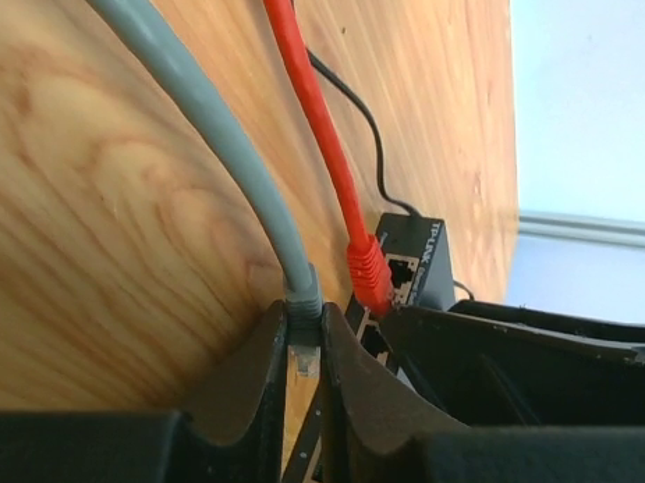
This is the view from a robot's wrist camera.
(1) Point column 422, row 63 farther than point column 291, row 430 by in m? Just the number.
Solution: 0.076
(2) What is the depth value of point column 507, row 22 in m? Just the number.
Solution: 0.445
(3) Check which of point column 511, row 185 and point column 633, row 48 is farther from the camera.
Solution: point column 511, row 185
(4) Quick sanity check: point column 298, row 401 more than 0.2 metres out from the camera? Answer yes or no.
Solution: No.
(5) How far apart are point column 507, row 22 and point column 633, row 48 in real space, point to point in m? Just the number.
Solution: 0.107
